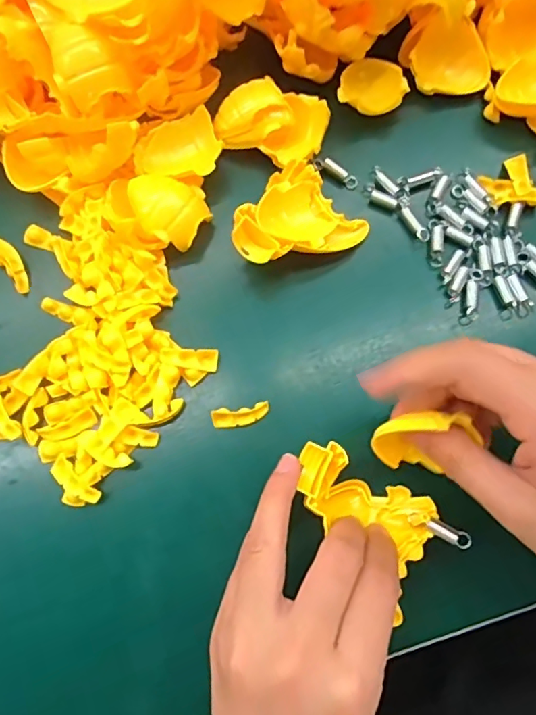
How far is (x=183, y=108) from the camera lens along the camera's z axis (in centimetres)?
29.4

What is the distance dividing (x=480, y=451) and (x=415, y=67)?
22.4 centimetres

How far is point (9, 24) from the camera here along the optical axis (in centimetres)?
25.9

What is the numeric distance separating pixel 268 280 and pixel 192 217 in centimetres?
6.2

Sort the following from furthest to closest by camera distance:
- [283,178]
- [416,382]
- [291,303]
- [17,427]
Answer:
[291,303] > [283,178] > [17,427] > [416,382]

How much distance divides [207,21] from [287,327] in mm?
171

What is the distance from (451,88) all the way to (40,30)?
8.98 inches

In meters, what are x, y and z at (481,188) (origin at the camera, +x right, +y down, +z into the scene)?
(0.121, -0.095, 0.297)

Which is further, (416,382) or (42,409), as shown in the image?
(42,409)

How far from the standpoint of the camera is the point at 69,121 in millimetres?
280

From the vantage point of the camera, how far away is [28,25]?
264 millimetres

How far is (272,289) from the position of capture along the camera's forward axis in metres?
0.320

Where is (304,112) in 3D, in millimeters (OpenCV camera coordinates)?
(20, -137, 294)

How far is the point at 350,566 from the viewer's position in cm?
20.2

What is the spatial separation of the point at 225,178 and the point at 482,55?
0.538 ft

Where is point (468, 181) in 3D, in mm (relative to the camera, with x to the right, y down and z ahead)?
(114, -101, 301)

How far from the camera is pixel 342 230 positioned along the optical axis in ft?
0.955

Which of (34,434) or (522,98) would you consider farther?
(522,98)

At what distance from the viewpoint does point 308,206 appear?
0.290 meters

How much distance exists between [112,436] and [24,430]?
1.83 inches

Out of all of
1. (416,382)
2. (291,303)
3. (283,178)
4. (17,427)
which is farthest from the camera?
(291,303)

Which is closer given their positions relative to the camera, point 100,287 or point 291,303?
point 100,287

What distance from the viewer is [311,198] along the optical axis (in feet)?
0.957
